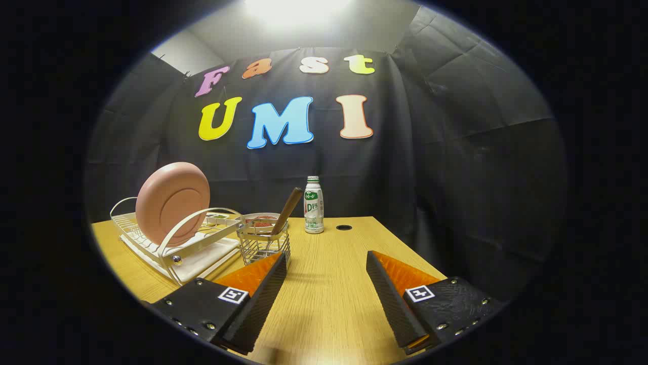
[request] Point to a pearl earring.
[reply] I don't see the pearl earring anywhere in the frame.
